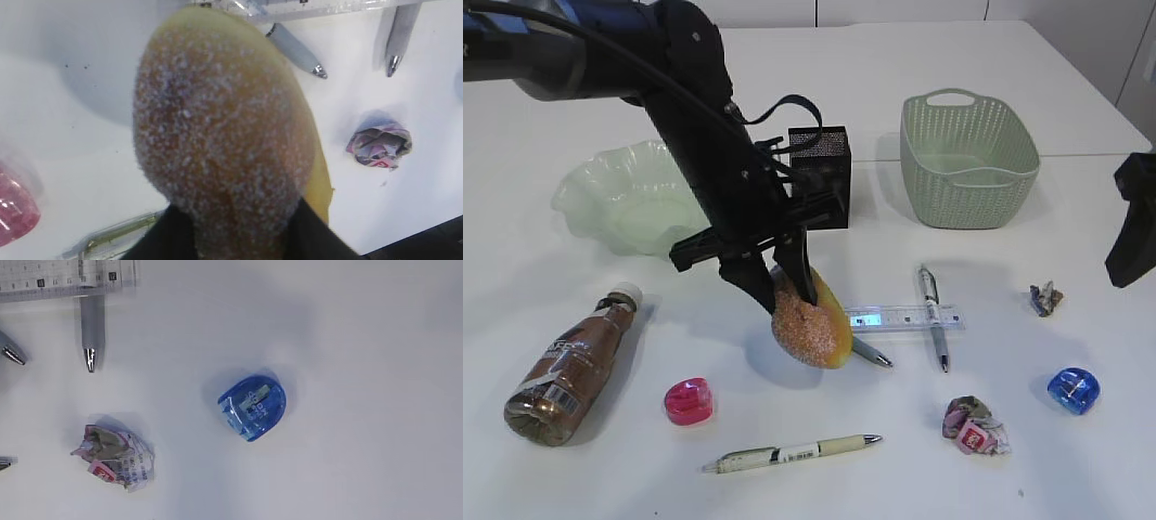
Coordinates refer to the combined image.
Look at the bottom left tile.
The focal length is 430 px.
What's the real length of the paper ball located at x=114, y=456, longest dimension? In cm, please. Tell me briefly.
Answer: The overall length of the paper ball located at x=114, y=456 works out to 5.8 centimeters.
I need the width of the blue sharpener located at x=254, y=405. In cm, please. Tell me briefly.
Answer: The width across the blue sharpener located at x=254, y=405 works out to 4.0 centimeters.
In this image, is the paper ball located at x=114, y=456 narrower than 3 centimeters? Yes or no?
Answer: no
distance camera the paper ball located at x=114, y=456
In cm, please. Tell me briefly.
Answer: The distance between the lens and the paper ball located at x=114, y=456 is 29.0 centimeters.
